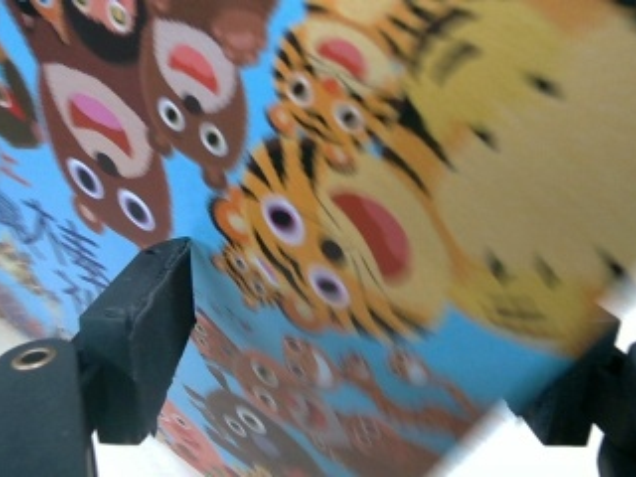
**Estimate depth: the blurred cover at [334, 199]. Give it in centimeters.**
9.1 cm.

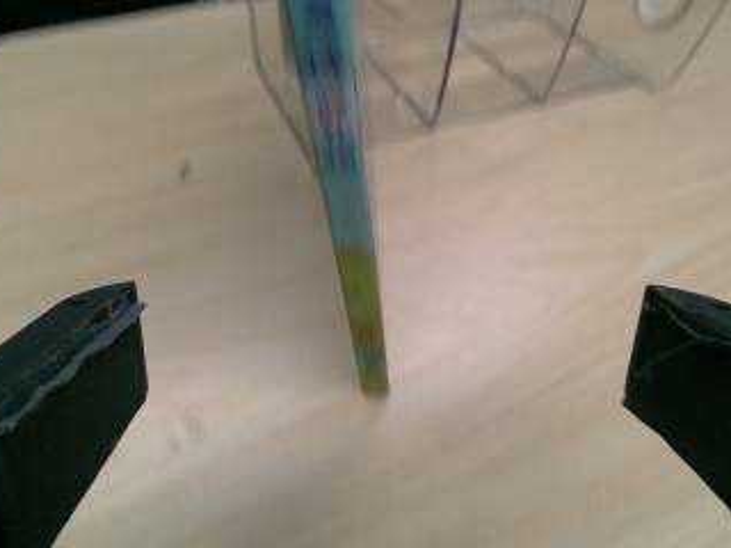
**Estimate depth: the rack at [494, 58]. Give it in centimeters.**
36.4 cm.

